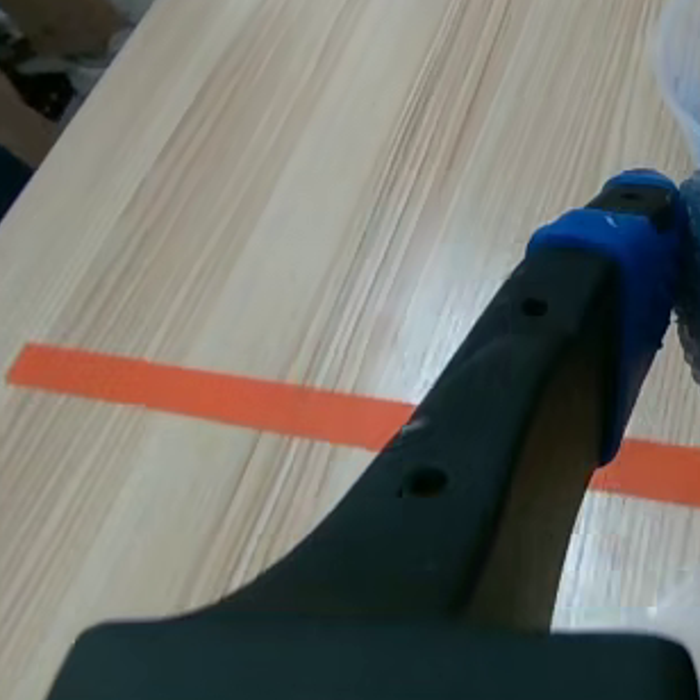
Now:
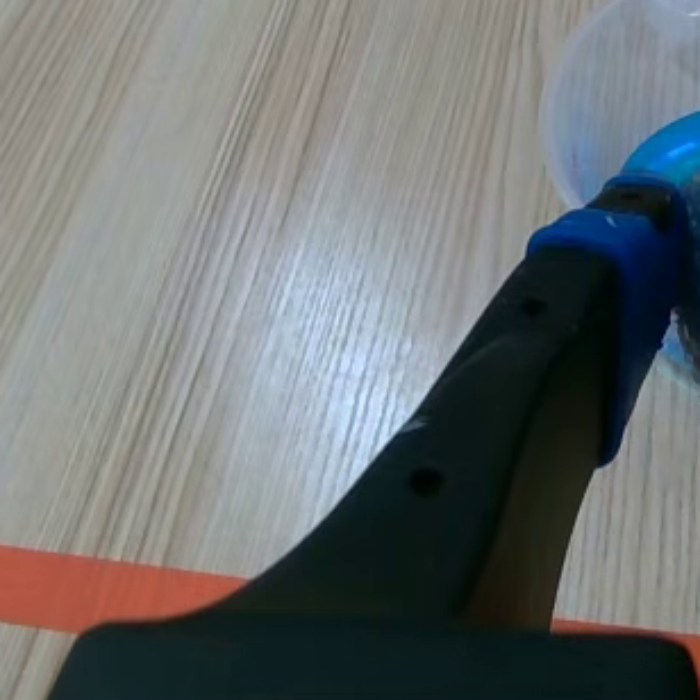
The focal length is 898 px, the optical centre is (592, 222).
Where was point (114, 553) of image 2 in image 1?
[317, 383]
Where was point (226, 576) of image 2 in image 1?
[397, 403]
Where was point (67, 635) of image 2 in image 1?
[281, 436]
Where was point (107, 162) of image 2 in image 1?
[319, 115]
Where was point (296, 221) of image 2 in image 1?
[460, 159]
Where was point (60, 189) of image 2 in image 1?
[283, 134]
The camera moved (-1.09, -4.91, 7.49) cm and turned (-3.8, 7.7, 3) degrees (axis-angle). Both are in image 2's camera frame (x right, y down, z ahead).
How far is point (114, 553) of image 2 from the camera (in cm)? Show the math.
Match in image 1: (317, 383)
Lens distortion: small
Without the rotation = (317, 383) rotated by (3.8, -7.7, -3) degrees = (190, 347)
Shift in y = 347 - 553 = -206 px
Pixels from centre = 347 - 222 = 125 px
Depth = (focal length * move down - pixels from centre * move ahead) / shift = (898 * (-4.91) - 125 * 7.49) / (-206) = (-4409.18 - 936.25) / (-206) = -5345.43 / (-206) = 25.9 cm
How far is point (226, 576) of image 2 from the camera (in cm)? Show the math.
Match in image 1: (397, 403)
Lens distortion: small
Without the rotation = (397, 403) rotated by (3.8, -7.7, -3) degrees = (278, 361)
Shift in y = 361 - 576 = -215 px
Pixels from centre = 361 - 222 = 139 px
Depth = (focal length * move down - pixels from centre * move ahead) / shift = (898 * (-4.91) - 139 * 7.49) / (-215) = (-4409.18 - 1041.11) / (-215) = -5450.29 / (-215) = 25.4 cm
